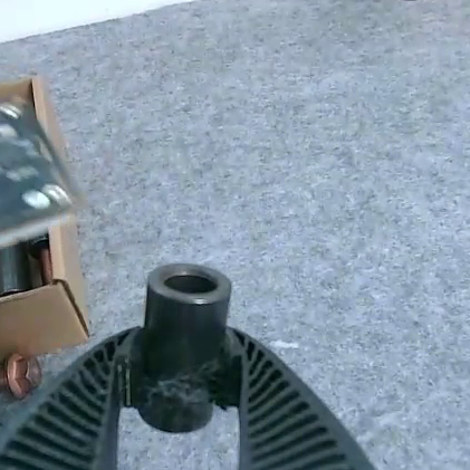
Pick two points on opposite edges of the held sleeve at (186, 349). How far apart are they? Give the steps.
Actual size ≈ 2.0 cm
Opposite edges: (141, 339), (229, 359)
Size in the image = √((229 - 141)² + (359 - 339)²) = 90 px
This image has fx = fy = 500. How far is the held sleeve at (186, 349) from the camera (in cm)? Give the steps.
Depth = focal length · actual size / size in the image = 500 · 2.0 / 90 = 11.1 cm
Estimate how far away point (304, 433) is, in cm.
9.0
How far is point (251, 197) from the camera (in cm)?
29.7
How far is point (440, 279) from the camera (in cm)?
25.4
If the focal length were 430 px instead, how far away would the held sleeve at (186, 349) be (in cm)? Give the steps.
Depth = focal length · actual size / size in the image = 430 · 2.0 / 90 = 9.6 cm
